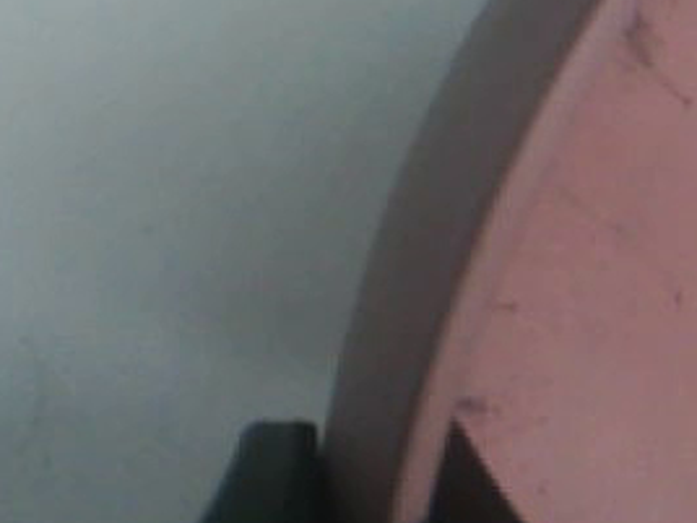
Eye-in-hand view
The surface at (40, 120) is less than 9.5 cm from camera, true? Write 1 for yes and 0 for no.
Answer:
0
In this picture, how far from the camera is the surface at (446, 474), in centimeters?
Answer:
The camera is 10.4 cm from the surface at (446, 474).
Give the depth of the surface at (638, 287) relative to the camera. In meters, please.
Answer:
Estimated at 0.128 m.
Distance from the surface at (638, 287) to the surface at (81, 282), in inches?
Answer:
Roughly 5.5 in in a straight line.
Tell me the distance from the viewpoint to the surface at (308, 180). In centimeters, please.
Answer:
I'd estimate 27.3 cm.
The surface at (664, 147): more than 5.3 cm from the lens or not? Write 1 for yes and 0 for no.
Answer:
1
